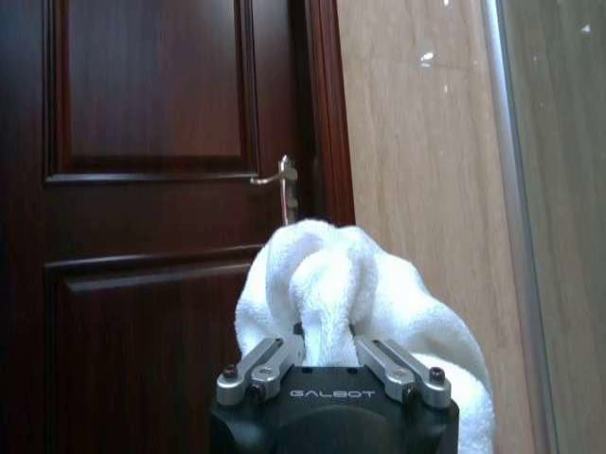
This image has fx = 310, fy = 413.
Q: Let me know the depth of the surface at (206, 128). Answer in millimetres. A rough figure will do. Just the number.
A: 758
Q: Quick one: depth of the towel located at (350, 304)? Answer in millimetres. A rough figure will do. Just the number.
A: 203
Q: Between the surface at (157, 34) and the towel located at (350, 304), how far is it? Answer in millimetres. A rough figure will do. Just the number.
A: 775
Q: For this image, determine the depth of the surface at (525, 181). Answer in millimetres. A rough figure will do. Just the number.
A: 857
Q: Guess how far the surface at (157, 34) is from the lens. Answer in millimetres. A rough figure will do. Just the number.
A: 749
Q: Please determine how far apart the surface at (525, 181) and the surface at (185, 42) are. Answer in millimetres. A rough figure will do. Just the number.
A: 947
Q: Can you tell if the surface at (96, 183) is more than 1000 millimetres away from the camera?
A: no
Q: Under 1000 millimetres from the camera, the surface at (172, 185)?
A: yes
